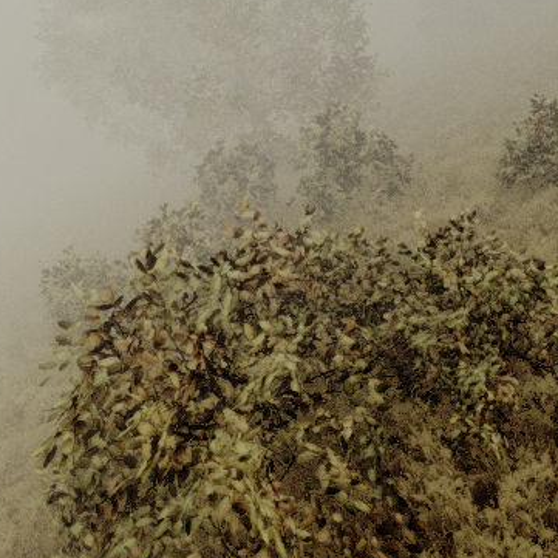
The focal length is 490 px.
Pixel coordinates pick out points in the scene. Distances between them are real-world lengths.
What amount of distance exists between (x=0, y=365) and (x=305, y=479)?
1004cm

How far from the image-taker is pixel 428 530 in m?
5.40

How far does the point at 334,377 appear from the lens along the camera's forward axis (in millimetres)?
6780

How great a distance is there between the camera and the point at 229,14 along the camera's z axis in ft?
53.4

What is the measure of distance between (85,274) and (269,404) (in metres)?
8.49

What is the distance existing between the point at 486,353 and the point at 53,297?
10.5 meters

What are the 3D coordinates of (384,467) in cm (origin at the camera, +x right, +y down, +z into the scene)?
(120, 209, 610)

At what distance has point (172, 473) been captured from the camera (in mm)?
4304

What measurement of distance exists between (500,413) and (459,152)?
10.7m

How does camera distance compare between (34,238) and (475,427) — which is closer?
(475,427)

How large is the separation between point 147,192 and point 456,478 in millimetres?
26518

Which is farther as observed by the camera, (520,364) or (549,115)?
(549,115)

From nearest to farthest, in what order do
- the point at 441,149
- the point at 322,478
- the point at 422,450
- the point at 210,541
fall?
the point at 322,478, the point at 210,541, the point at 422,450, the point at 441,149

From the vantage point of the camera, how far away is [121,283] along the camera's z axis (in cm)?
1338

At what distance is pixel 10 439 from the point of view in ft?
29.4

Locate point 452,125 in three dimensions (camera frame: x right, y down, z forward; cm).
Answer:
(609, -545, 1685)

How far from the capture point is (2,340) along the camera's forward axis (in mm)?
14694

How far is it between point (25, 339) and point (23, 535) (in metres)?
8.96

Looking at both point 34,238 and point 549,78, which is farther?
point 34,238

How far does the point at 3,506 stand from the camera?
8247 millimetres

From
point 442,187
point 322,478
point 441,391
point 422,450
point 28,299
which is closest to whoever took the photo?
point 322,478

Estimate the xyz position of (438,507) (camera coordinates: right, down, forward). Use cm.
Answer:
(158, 222, 538)

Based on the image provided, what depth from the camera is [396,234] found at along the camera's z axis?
1104 centimetres
